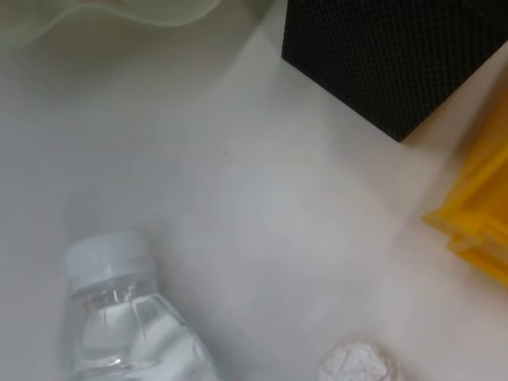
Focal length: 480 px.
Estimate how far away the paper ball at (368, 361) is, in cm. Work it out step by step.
Real span: about 3.2 cm
Edges: (321, 361), (398, 361)
Span in pixels = 398 - 321 = 77 px
Depth = focal length * real span / span in pixels = 480 * 3.2 / 77 = 19.9 cm
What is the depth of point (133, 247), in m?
0.183
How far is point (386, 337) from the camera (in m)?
0.208
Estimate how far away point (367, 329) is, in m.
0.209
